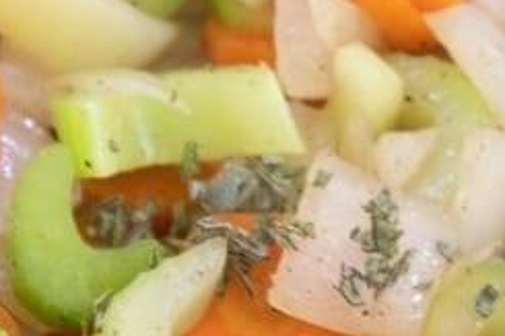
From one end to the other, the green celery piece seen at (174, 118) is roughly 30 millimetres.
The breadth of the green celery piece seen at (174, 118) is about 12 millimetres.
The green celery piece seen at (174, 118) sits 390 millimetres from the camera.
